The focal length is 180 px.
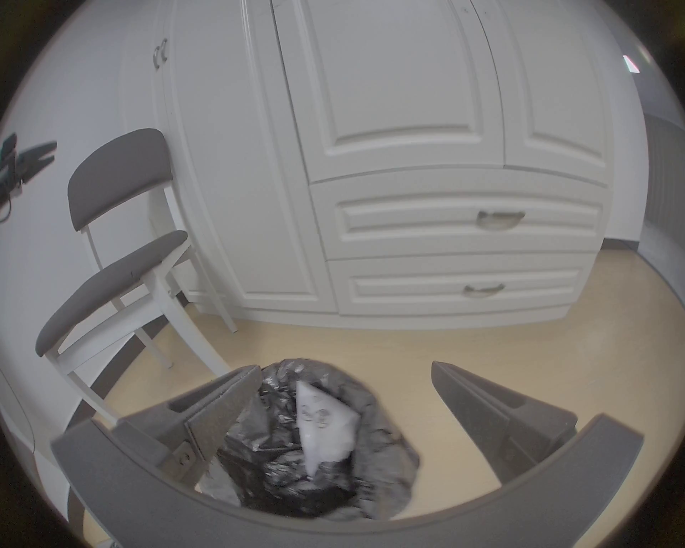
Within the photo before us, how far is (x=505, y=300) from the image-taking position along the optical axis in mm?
402

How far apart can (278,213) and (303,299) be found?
262 millimetres

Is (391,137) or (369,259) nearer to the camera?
(391,137)

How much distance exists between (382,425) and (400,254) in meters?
0.33

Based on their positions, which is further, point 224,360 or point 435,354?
point 224,360

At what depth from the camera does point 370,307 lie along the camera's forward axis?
511 millimetres

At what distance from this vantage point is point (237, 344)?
0.61 m

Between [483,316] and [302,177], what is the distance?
601 millimetres

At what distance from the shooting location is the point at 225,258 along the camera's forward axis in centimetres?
53.7

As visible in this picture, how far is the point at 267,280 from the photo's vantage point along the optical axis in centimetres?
54.6

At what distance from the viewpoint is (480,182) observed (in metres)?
0.28

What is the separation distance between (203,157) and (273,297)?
1.507 feet

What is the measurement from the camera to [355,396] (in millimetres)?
182

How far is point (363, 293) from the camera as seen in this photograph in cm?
48.8

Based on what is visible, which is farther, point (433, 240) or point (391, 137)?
point (433, 240)

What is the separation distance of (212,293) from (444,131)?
78.4 centimetres

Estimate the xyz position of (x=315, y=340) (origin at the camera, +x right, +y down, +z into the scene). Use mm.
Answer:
(-89, 217, 582)

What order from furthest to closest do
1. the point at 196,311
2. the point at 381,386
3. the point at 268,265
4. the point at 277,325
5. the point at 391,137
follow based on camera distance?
1. the point at 196,311
2. the point at 277,325
3. the point at 268,265
4. the point at 381,386
5. the point at 391,137

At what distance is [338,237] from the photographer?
416 millimetres

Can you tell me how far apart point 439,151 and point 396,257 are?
23.6cm

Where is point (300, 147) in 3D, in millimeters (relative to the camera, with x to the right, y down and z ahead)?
(-84, -254, 323)

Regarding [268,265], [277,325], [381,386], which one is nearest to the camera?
[381,386]

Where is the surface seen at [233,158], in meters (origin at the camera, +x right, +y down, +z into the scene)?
(-0.257, -0.274, 0.354)
